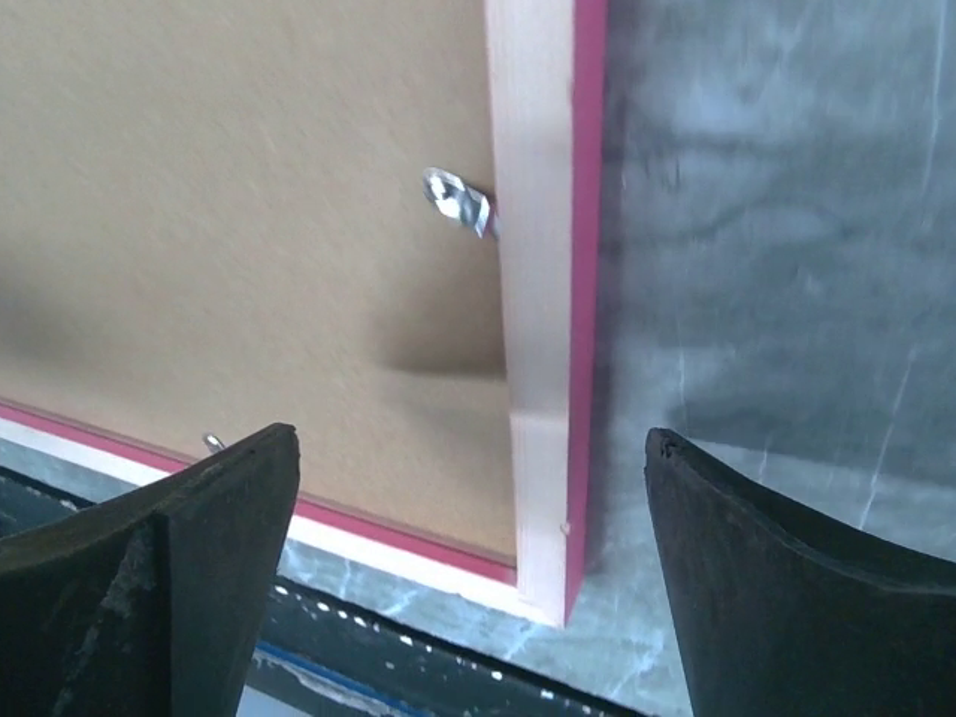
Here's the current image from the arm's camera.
1. from the fingertips, is the small metal clip seen at x=457, y=200 under 0.9 inches away
No.
2. How far should you strafe to line up with the brown backing board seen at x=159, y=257, in inches? A rough figure will do. Count left as positive.
+4
3. What's the approach distance from the fingertips to the brown backing board, in inches? A rough figure will do.
2
